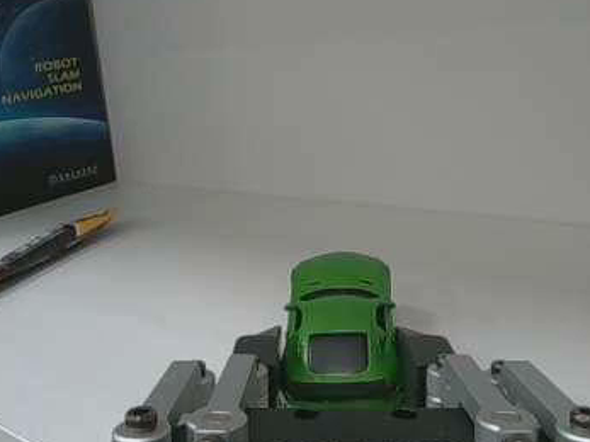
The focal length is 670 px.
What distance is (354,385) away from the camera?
0.579 feet

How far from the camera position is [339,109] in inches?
15.21

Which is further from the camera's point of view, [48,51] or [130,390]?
[48,51]

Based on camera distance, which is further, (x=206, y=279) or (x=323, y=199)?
(x=323, y=199)

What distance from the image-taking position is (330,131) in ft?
1.30

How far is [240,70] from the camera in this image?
0.43 metres

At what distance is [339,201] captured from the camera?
411 millimetres

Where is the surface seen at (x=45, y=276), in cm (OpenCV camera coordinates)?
(-13.6, 3.0, 36.4)

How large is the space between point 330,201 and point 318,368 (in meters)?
0.24

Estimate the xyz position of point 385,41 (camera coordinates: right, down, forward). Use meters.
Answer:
(0.048, -0.096, 0.351)

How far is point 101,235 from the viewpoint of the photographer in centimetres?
41.6

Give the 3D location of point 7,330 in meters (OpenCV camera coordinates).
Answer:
(-0.130, 0.050, 0.305)

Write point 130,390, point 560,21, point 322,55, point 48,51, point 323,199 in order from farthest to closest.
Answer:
point 48,51, point 323,199, point 322,55, point 560,21, point 130,390

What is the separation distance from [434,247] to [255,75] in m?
0.17

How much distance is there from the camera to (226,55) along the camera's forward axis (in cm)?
42.9

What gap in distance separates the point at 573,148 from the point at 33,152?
38.0 cm

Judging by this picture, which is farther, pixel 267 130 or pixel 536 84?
pixel 267 130

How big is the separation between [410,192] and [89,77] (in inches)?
11.01

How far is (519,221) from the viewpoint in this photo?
33.7 centimetres

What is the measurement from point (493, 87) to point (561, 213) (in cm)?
7.0

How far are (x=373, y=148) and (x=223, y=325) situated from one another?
15.1cm

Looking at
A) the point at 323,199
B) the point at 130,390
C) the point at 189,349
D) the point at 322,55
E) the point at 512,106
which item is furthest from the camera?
the point at 323,199

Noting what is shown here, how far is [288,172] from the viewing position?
43.0 cm
